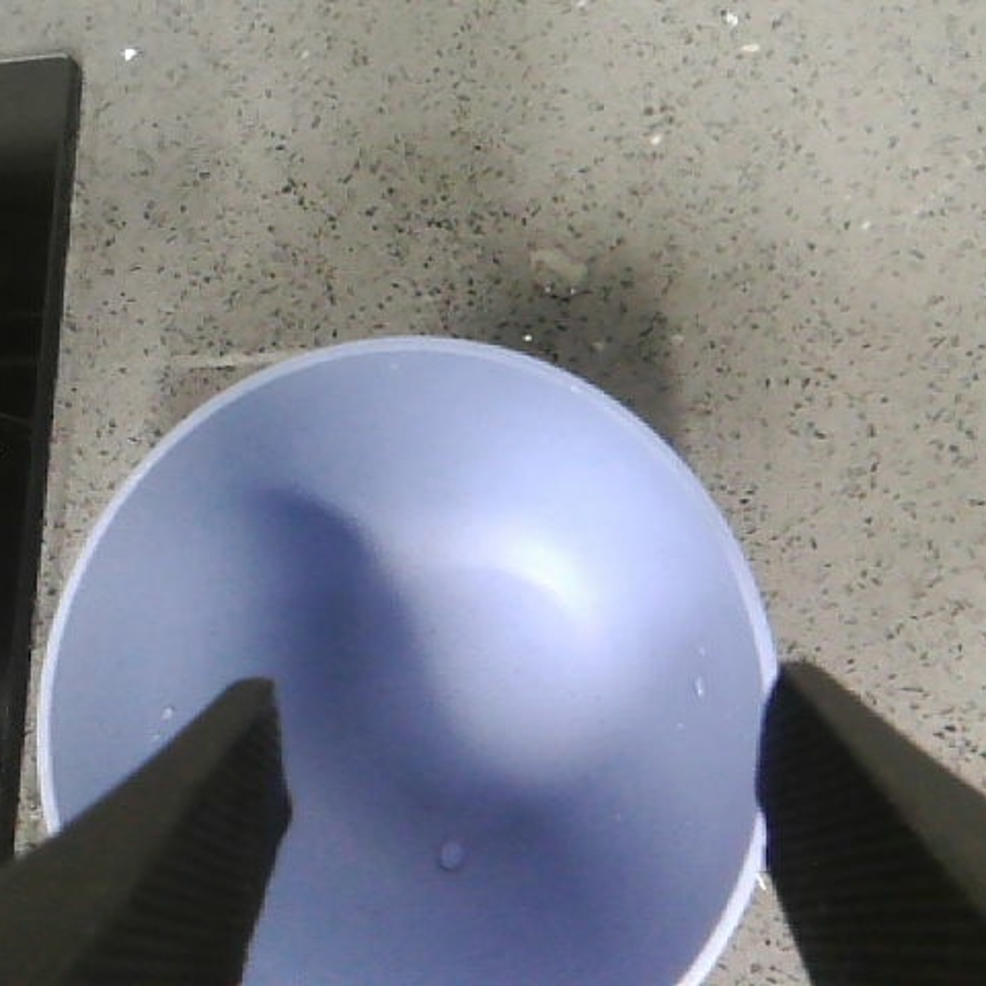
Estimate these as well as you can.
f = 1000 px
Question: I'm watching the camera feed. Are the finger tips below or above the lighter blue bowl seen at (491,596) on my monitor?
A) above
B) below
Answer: B

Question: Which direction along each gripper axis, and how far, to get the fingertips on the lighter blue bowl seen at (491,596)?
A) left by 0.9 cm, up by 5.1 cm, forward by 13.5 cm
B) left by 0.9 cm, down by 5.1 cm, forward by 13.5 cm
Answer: B

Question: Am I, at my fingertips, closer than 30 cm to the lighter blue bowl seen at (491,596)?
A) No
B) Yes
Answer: B

